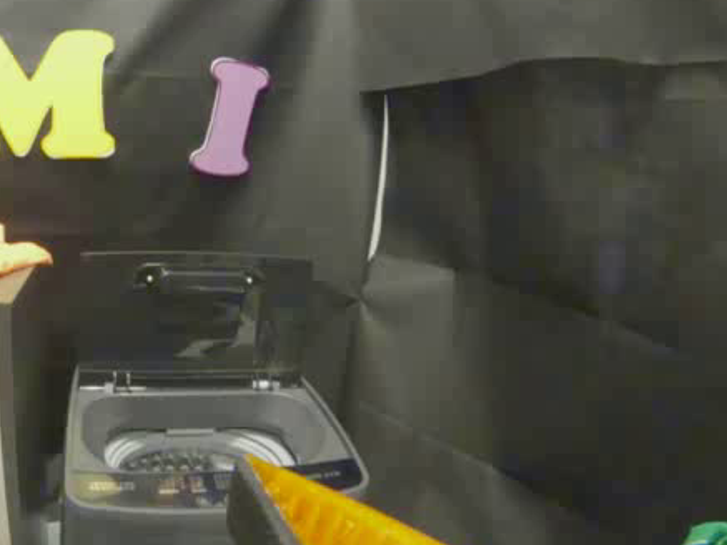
[request] Which is closer to where the photo was taken from, pixel <381, 231> or pixel <481, 384>?
[reply] pixel <481, 384>
[request] Measure how far pixel <225, 284> and pixel <110, 72> are from each other. Use cm.
[reply] roughly 60.2 cm
[request] camera to pixel <450, 206> distance pls
Use cm.
[reply] roughly 107.0 cm
[request] Which of the two, pixel <323, 230> or pixel <225, 284>, is further from the camera?
[reply] pixel <323, 230>
[request] Straight-line distance, pixel <323, 230> to pixel <418, 356> in cm?
[reply] roughly 38.4 cm
[request] Estimate how far from the lens pixel <418, 356> is. Use cm.
[reply] roughly 113.1 cm
[request] Find the distance between pixel <110, 72> and the camera. Use cm.
[reply] roughly 94.2 cm
[request] From pixel <450, 206>, how far is pixel <381, 231> in cm?
[reply] roughly 22.9 cm
